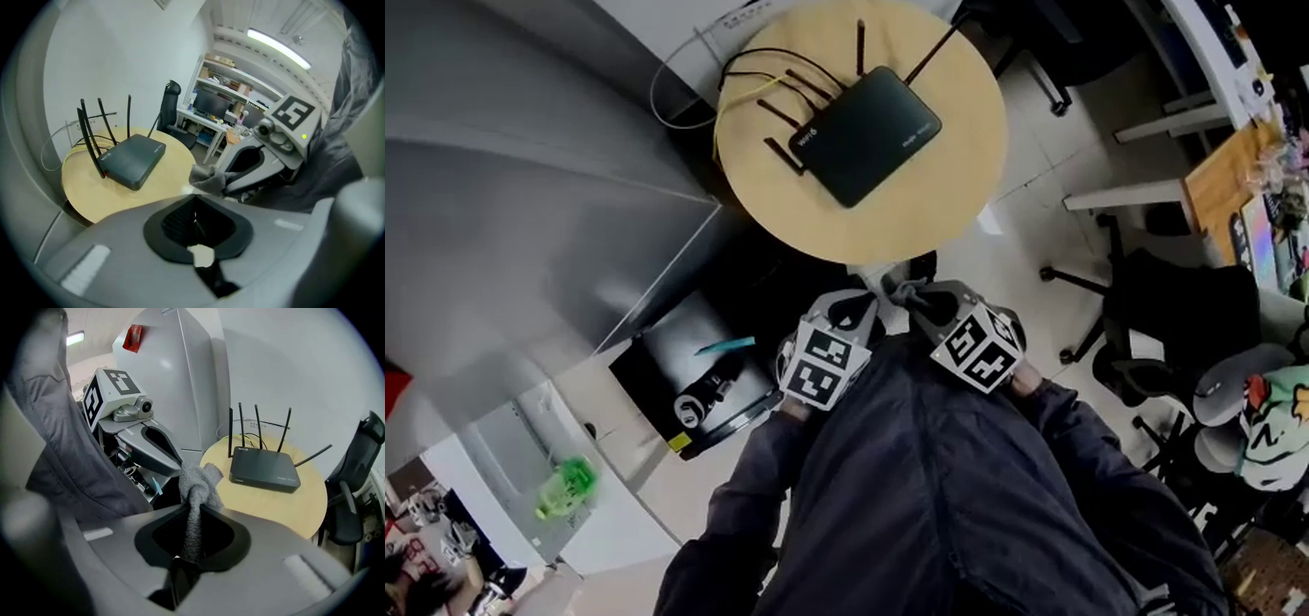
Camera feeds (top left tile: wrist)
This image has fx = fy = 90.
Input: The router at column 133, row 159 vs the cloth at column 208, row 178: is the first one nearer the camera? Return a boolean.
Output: false
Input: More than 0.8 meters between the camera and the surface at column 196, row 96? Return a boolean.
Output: true
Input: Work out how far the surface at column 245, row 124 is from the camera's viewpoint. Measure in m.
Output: I'd estimate 1.342 meters.
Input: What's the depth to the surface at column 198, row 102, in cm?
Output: It's 152.2 centimeters away.
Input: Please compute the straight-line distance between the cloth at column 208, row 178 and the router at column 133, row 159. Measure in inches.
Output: Approximately 10.7 inches.
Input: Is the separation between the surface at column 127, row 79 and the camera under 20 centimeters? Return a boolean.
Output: false
